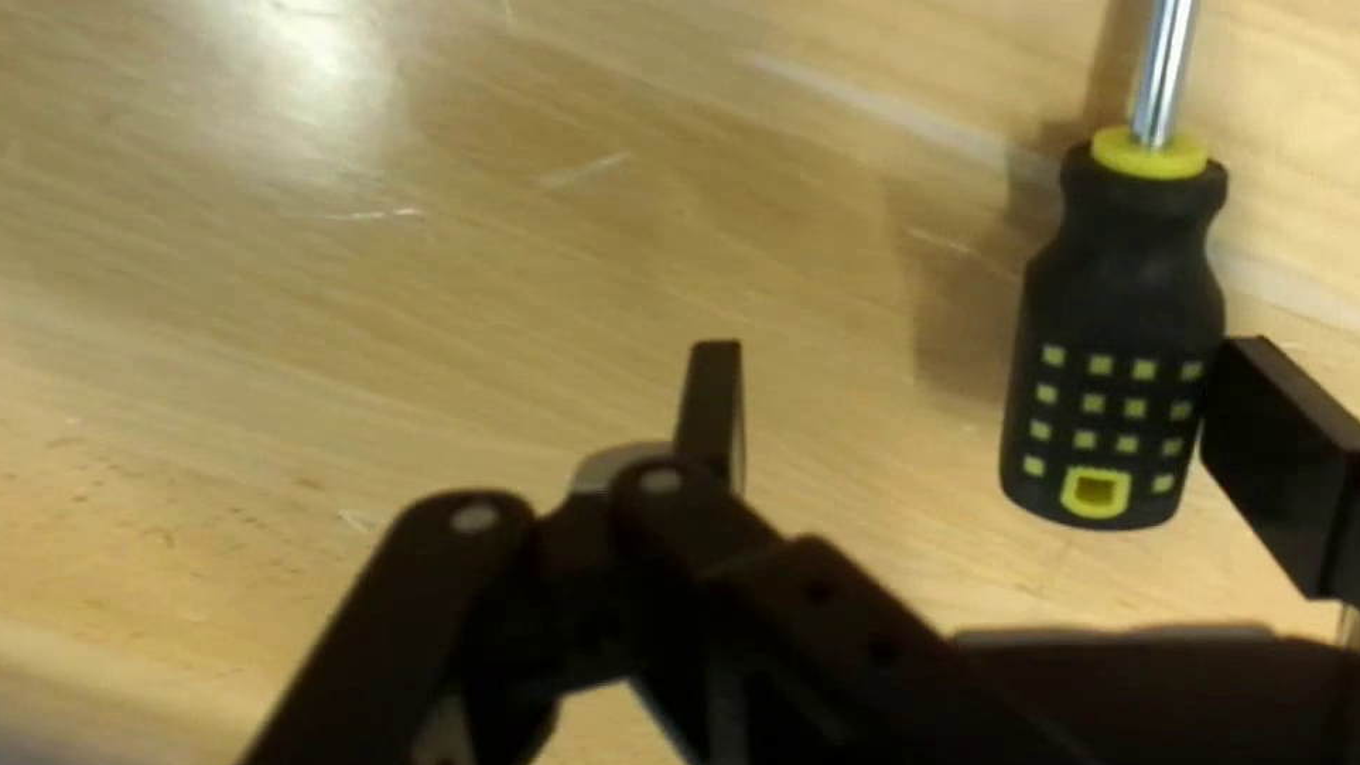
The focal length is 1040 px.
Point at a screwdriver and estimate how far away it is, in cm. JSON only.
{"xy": [1121, 310], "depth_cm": 14.6}
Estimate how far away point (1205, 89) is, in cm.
14.5
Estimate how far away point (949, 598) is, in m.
0.23
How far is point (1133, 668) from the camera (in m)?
0.09
